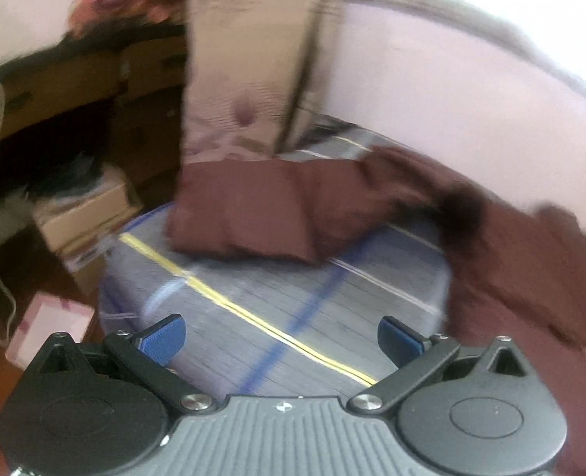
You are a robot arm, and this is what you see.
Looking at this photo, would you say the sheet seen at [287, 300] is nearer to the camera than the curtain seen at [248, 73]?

Yes.

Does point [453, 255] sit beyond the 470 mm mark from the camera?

No.

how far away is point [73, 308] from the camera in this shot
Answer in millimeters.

~676 mm.

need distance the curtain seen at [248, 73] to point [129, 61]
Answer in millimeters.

~328 mm.

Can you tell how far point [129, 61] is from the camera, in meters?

~0.555 m.

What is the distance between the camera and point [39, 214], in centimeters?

~59.5 cm.

